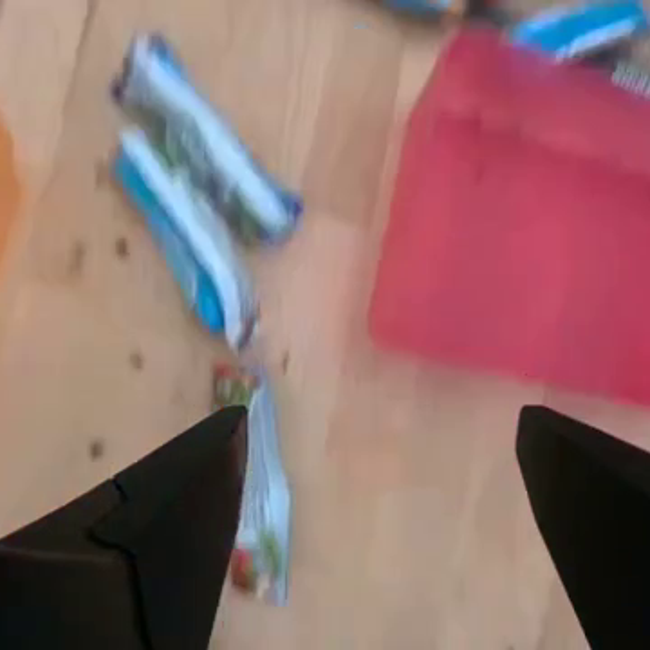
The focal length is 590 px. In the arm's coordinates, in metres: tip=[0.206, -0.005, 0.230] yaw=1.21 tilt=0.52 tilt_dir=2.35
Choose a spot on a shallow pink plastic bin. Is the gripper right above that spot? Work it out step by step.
Shallow pink plastic bin: pixel (591, 233)
Going straight down, the gripper lands at: (250, 403)
Error right in the image: about 0.234 m
Error up in the image: about 0.118 m
Image right, in the arm's axes = (cos(yaw), sin(yaw)) = (cos(1.21), sin(1.21)) = (0.353, 0.936)
Image up, in the arm's axes = (-sin(yaw), cos(yaw)) = (-0.936, 0.353)
Move = error right * image right + error up * image up = 0.234 * (0.353, 0.936) + 0.118 * (-0.936, 0.353) = (-0.028, 0.261) m
New position = tip + move = (0.206, -0.005) + (-0.028, 0.261) = (0.178, 0.256) m
Distance to move = sqrt((-0.028)^2 + 0.261^2) = 0.262 m
Lined up (within 0.02 m)? 0.262 >= 0.02, so no
